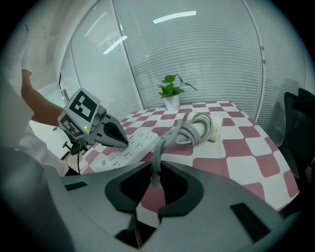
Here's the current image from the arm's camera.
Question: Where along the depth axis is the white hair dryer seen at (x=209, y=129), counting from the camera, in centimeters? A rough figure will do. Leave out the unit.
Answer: 17

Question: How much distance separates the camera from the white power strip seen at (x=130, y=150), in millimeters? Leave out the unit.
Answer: 212

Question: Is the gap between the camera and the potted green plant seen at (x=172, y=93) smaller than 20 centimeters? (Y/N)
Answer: N

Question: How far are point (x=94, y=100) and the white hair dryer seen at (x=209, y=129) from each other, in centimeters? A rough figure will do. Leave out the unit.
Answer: 29

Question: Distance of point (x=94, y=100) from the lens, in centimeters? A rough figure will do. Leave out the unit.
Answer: 14

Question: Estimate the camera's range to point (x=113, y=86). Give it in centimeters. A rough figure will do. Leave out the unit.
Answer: 67

